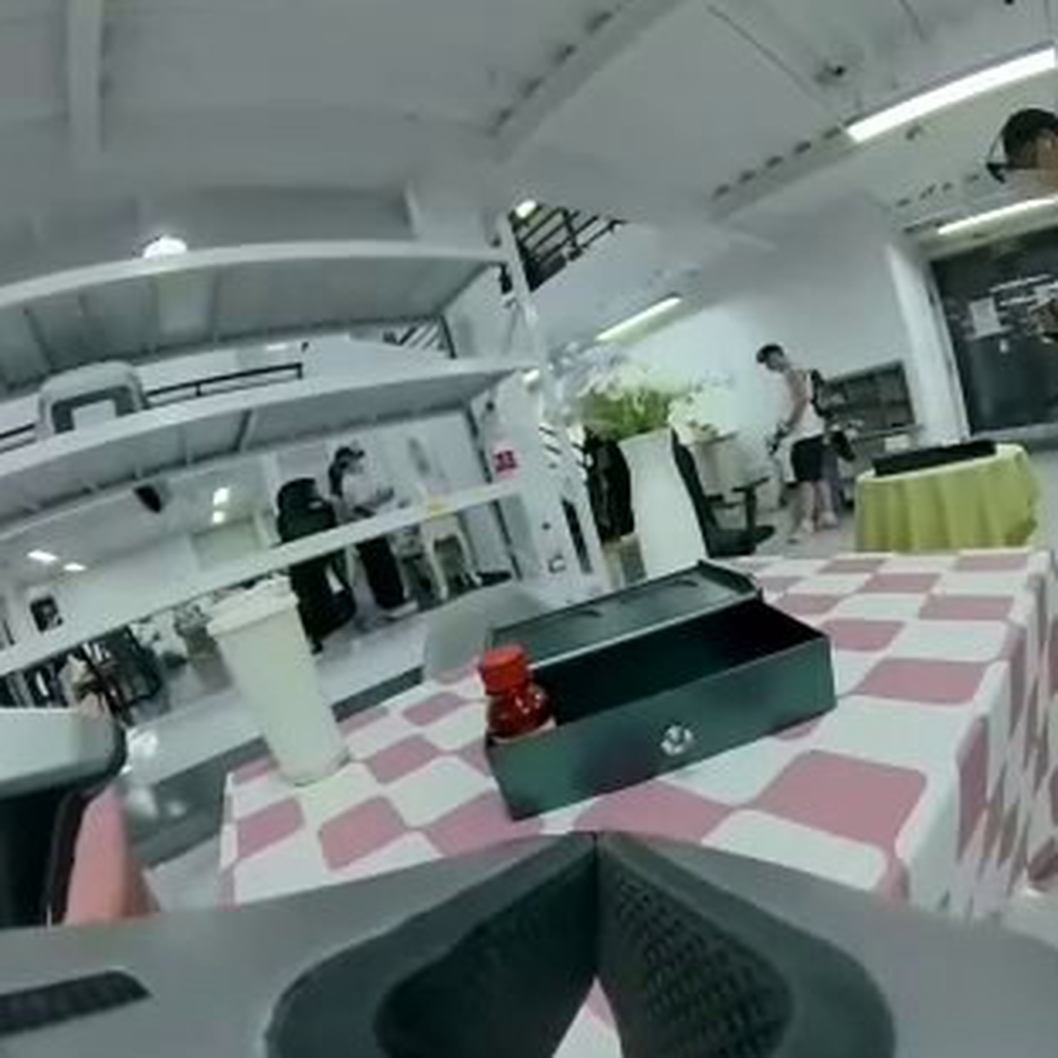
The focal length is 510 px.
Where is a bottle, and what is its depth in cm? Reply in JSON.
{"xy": [510, 700], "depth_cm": 32.7}
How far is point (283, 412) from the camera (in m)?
1.355
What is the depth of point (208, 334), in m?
1.472
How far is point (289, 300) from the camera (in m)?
1.499
